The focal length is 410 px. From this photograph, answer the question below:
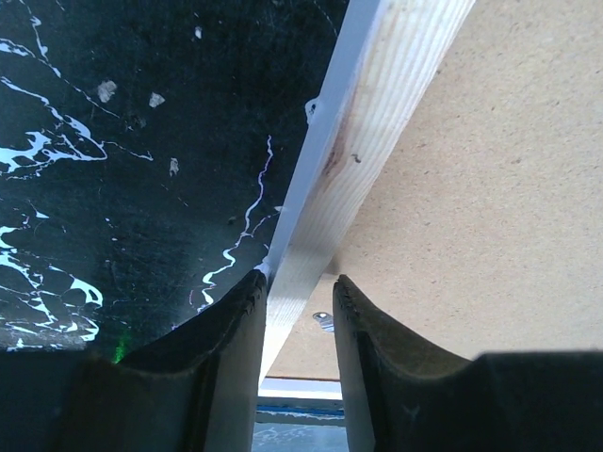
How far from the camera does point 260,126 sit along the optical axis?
11.0 cm

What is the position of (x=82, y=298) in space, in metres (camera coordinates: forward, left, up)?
(0.193, 0.104, -0.035)

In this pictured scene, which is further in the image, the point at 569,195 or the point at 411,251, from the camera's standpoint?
the point at 411,251

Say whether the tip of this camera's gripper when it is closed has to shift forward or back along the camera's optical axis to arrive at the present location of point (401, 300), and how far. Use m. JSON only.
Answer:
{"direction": "forward", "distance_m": 0.024}

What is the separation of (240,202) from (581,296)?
149 millimetres

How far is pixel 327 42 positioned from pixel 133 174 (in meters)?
0.071

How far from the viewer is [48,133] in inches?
4.39

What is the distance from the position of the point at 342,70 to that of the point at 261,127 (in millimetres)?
31

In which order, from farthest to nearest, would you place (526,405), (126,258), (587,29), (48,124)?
1. (126,258)
2. (48,124)
3. (587,29)
4. (526,405)

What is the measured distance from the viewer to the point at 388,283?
0.529ft

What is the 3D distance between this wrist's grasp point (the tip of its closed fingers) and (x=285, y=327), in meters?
0.033

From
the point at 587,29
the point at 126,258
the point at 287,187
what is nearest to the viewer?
the point at 587,29

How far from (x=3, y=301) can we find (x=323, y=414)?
0.992 ft

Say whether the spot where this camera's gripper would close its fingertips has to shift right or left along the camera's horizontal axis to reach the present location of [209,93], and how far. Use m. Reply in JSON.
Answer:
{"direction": "left", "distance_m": 0.022}

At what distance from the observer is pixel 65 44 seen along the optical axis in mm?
91

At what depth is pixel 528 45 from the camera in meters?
0.084

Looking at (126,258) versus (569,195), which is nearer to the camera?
(569,195)

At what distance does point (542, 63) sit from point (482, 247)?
0.228ft

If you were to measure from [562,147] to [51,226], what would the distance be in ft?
0.540

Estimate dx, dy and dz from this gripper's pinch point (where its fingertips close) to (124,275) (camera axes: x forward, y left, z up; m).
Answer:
(0.025, 0.074, -0.002)

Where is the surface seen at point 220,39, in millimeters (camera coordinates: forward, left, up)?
(90, 18, 41)

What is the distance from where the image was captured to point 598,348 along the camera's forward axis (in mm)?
218

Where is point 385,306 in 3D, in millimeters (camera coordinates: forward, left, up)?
(176, -37, -35)

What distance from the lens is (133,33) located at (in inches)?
3.50

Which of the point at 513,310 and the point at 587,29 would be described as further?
the point at 513,310

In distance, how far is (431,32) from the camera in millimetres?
77

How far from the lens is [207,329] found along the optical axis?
0.296 feet
